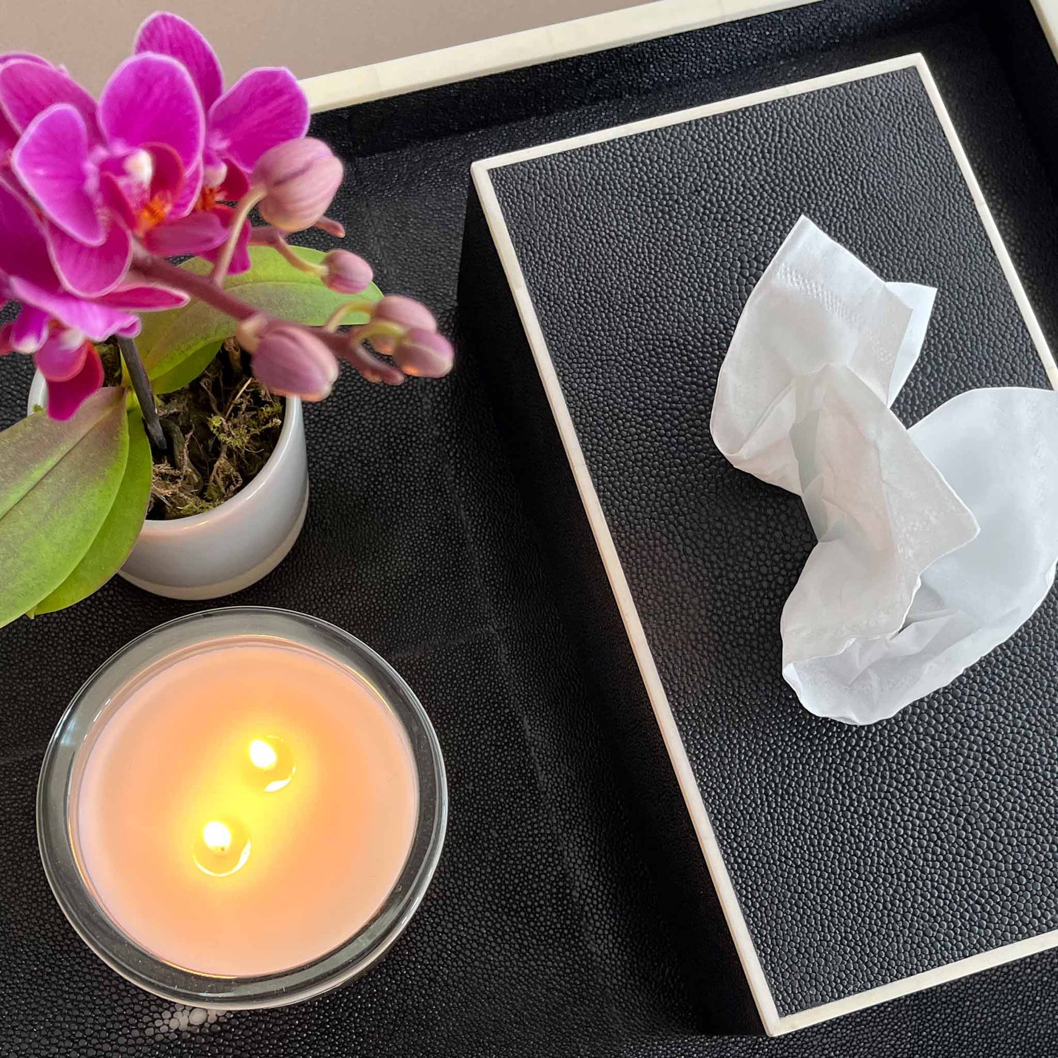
What gripper opening do I need for the lit candle located at [244, 808]? Reply in plain English. -> 9.2 centimeters
Let me know whether the white ceramic pot located at [225, 527] exceeds 20 centimeters in width. -> No
What's the actual width across the clear glass candle holder located at [113, 698]? Reply in plain English. -> About 10.8 centimeters across.
